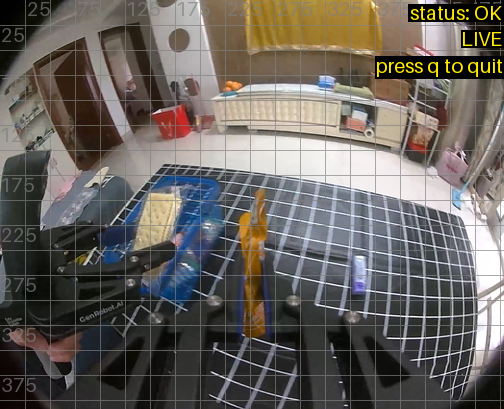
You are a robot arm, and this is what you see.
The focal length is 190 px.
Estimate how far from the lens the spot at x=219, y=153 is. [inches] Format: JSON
{"value_in": 61.7}
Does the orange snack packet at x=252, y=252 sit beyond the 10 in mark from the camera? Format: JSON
{"value": false}
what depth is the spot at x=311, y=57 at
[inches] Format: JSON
{"value_in": 48.8}
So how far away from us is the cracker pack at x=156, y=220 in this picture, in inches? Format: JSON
{"value_in": 6.7}
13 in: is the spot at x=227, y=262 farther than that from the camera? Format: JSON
{"value": true}
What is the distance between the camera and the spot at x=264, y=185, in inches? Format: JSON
{"value_in": 21.6}
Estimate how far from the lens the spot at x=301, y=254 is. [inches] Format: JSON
{"value_in": 15.5}
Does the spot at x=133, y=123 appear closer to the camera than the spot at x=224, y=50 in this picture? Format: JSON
{"value": false}
